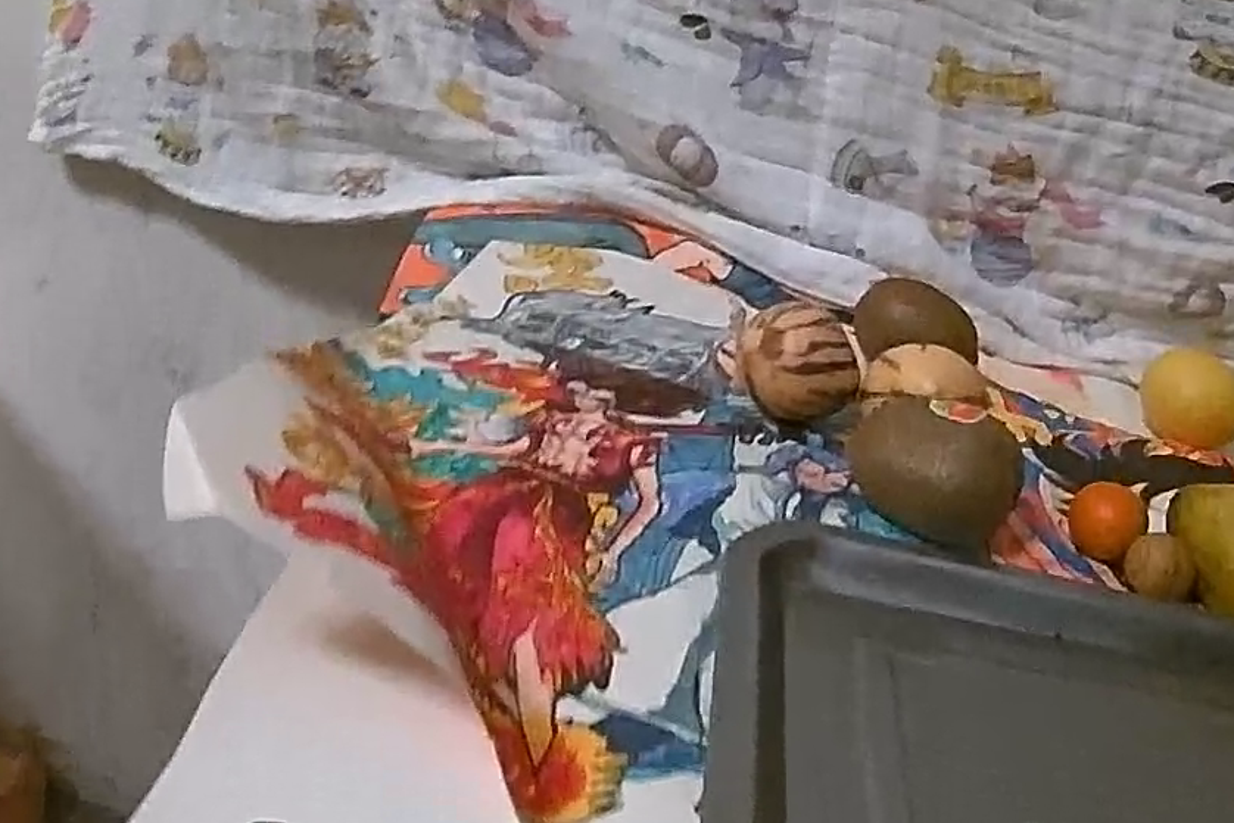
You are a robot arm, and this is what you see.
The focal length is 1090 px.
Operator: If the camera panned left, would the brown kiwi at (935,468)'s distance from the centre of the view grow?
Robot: yes
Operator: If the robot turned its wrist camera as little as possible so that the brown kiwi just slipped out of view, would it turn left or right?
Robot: left
